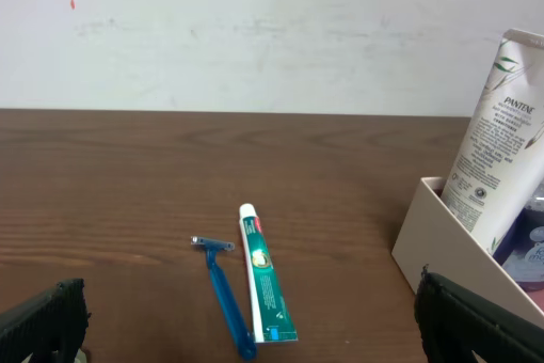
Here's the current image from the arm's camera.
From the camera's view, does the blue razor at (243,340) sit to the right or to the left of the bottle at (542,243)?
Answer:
left
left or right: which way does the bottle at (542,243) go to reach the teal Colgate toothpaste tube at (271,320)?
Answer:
left
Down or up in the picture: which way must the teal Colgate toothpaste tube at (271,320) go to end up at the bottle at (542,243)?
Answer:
up
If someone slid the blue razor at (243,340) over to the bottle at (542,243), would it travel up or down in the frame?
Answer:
up
